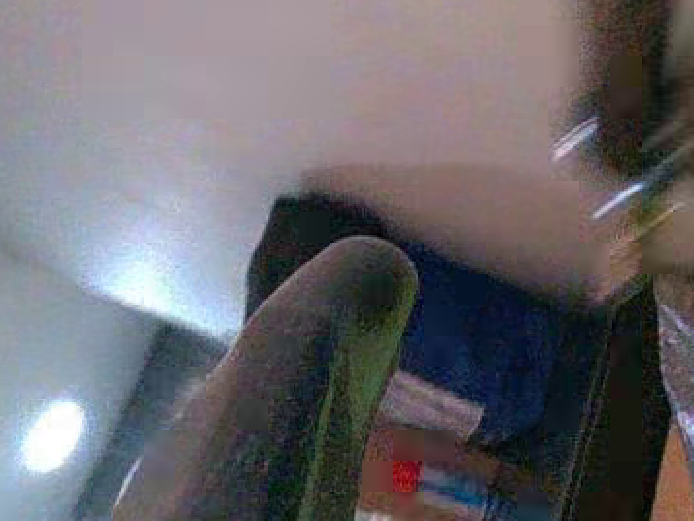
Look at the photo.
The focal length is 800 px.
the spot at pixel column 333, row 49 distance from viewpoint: 0.836 m
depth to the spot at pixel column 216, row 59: 0.941 m
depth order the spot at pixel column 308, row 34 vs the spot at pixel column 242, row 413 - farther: the spot at pixel column 308, row 34
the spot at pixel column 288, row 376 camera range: 0.069 m
